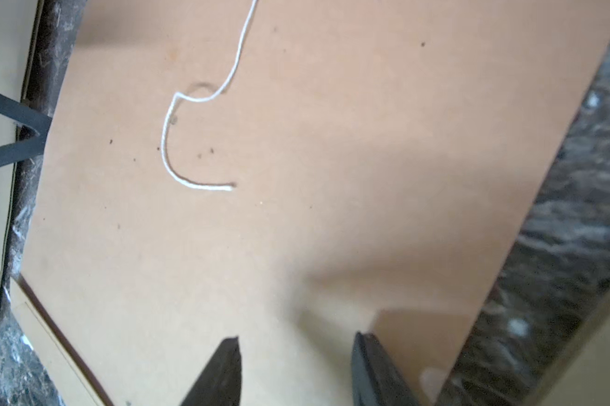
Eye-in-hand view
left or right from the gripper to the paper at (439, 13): right
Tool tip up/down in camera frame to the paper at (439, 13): up
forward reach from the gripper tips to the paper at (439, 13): 4.2 centimeters
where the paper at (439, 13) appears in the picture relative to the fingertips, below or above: above
